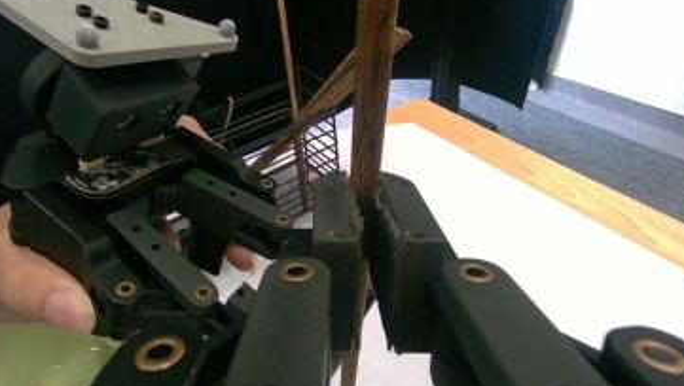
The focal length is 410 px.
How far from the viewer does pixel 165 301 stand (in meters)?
0.131

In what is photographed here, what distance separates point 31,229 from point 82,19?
0.237 feet

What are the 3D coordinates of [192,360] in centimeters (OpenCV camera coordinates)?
(-1.9, 2.1, 5.2)

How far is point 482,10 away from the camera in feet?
4.581

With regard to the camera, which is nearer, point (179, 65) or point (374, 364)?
point (179, 65)

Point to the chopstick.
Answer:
(376, 70)

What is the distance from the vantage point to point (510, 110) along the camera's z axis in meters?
1.765

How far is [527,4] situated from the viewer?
4.146 feet

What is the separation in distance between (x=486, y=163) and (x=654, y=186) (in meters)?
1.188

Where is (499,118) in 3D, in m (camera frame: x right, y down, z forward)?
(0.653, -0.313, 1.732)

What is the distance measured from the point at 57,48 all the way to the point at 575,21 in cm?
193.1

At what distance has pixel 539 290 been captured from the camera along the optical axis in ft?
1.172

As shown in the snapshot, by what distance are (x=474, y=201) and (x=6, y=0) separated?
0.417 m

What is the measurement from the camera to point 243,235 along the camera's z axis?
0.162 meters

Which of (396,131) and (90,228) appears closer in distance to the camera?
(90,228)

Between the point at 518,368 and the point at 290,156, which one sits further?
the point at 290,156

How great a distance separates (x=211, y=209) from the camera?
6.25 inches

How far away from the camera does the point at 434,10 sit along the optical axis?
4.774 feet
